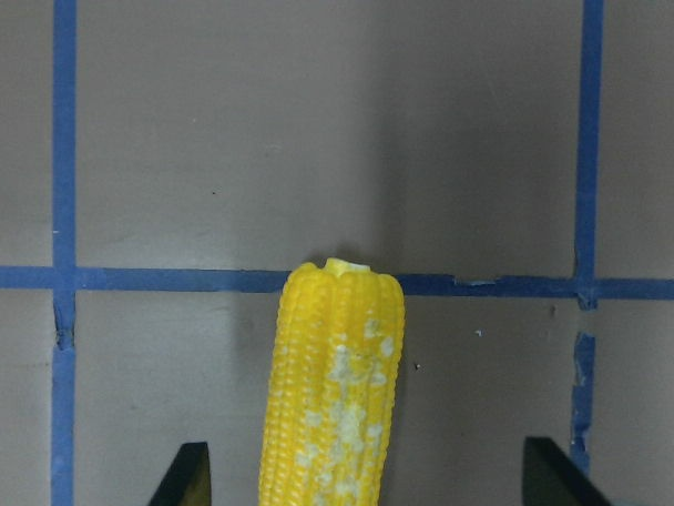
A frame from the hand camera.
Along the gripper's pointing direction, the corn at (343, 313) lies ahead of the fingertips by 2.3 centimeters.
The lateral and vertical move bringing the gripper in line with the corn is 0.5 centimeters left and 4.0 centimeters up.
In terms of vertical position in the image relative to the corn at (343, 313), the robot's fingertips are further down.
